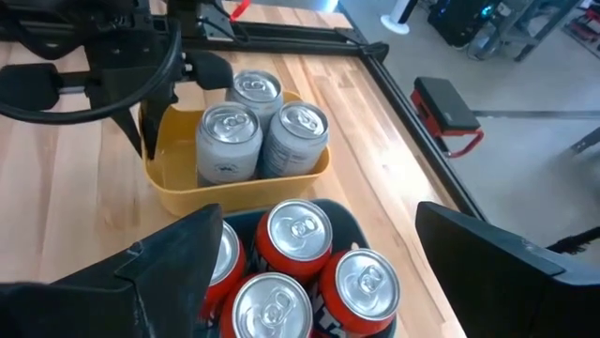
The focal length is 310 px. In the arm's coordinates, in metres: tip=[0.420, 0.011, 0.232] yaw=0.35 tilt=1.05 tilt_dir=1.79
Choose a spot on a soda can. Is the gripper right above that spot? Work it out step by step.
Soda can: pixel (267, 311)
Where the gripper would land: (272, 306)
Error right in the image ≈ -0.002 m
Error up in the image ≈ -0.003 m
Image right, in the arm's axes = (cos(yaw), sin(yaw)) = (cos(0.35), sin(0.35)) = (0.939, 0.343)
Image up, in the arm's axes = (-sin(yaw), cos(yaw)) = (-0.343, 0.939)
Move = error right × image right + error up × image up = -0.002 × (0.939, 0.343) + (-0.003) × (-0.343, 0.939) = (-0.001, -0.004) m
Target = tip + move = (0.420, 0.011) + (-0.001, -0.004) = (0.419, 0.007) m
Length of the move = √((-0.001)² + (-0.004)²) = 0.004 m
Lined up (within 0.02 m)? 0.004 < 0.02, so yes
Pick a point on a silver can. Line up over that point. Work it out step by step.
Silver can: pixel (228, 130)
Where the gripper would land: (272, 306)
Error right in the image ≈ -0.051 m
Error up in the image ≈ 0.152 m
Image right, in the arm's axes = (cos(yaw), sin(yaw)) = (cos(0.35), sin(0.35)) = (0.939, 0.343)
Image up, in the arm's axes = (-sin(yaw), cos(yaw)) = (-0.343, 0.939)
Move = error right × image right + error up × image up = -0.051 × (0.939, 0.343) + 0.152 × (-0.343, 0.939) = (-0.100, 0.125) m
Target = tip + move = (0.420, 0.011) + (-0.100, 0.125) = (0.320, 0.136) m
Length of the move = √((-0.100)² + 0.125²) = 0.160 m
Lined up before moving (within 0.02 m)? 0.160 ≥ 0.02, so no
